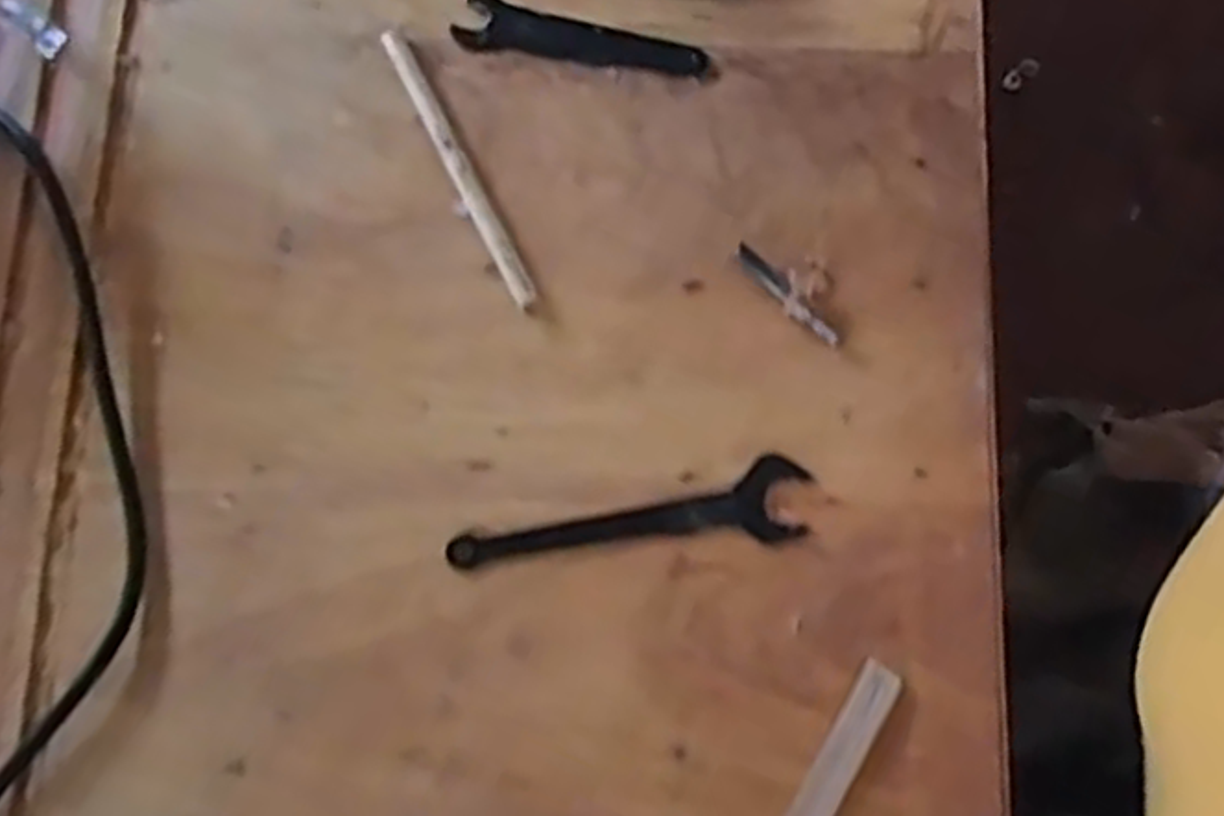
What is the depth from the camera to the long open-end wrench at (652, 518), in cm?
48.9
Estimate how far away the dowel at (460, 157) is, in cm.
51.9
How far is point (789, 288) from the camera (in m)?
0.507
